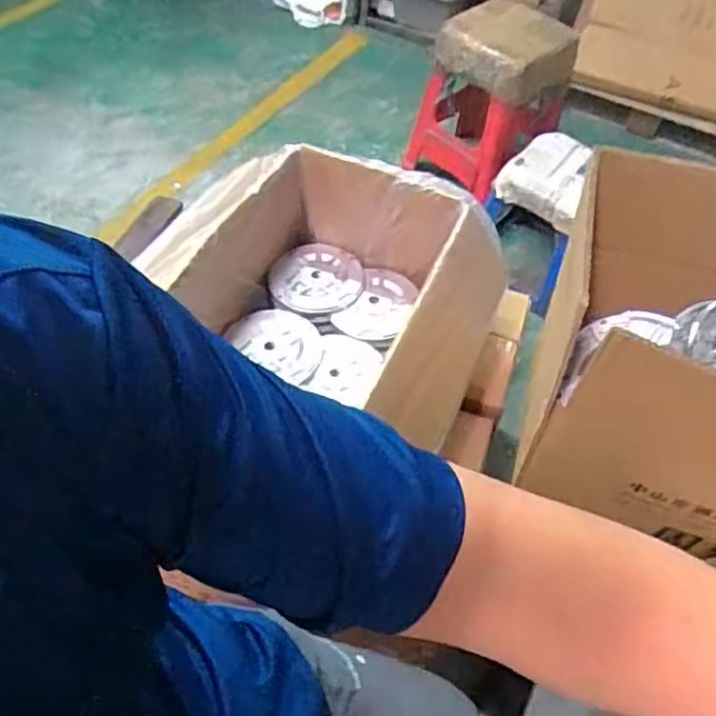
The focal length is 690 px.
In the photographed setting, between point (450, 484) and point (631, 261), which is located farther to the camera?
point (631, 261)

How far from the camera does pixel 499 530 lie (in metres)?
0.316

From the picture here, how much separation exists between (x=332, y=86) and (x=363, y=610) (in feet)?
7.428

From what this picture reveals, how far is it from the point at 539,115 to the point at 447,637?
5.908 feet

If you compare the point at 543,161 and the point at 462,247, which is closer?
the point at 462,247

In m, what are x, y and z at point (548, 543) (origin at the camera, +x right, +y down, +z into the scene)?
(0.086, 0.084, 0.313)

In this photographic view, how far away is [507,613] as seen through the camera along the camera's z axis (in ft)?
1.053

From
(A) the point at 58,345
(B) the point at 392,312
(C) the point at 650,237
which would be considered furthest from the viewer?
(B) the point at 392,312

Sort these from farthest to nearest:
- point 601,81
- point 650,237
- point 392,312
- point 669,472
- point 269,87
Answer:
point 269,87, point 601,81, point 392,312, point 650,237, point 669,472

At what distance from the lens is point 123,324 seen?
0.806 feet

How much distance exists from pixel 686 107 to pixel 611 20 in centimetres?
36.8

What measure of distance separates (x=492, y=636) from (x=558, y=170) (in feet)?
4.919

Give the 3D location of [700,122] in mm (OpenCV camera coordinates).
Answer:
(1100, -757, 2221)

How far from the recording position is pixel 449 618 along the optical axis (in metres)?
0.326

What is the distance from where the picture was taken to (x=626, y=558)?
1.019 feet

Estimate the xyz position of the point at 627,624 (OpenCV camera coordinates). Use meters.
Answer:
(0.120, 0.118, 0.306)

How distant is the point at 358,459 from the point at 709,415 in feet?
1.228

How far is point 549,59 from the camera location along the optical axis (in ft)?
5.975

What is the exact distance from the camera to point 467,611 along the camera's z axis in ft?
1.065

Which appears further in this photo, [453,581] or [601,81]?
[601,81]

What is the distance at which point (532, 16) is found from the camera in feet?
6.311

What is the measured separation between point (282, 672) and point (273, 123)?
1.947 metres

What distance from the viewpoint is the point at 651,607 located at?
11.88 inches
